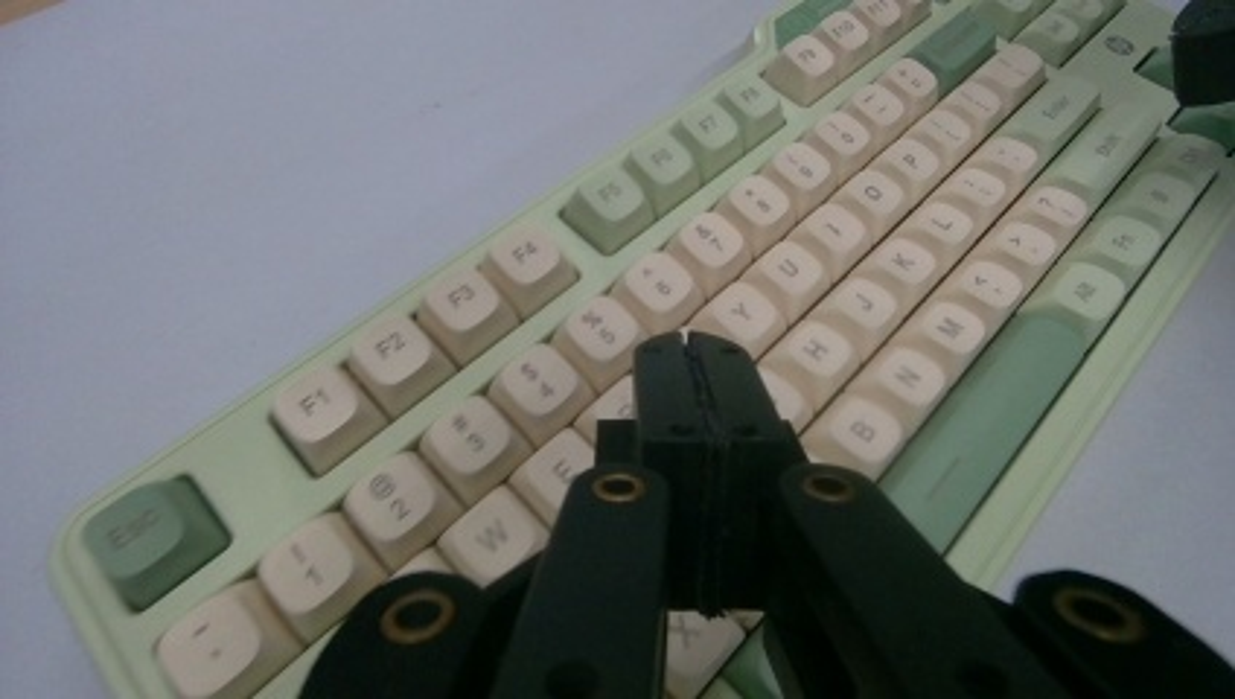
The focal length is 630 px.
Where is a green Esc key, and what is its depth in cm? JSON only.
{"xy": [155, 534], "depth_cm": 11.6}
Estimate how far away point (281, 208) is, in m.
0.213
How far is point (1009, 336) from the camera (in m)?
0.154
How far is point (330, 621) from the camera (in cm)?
11.6
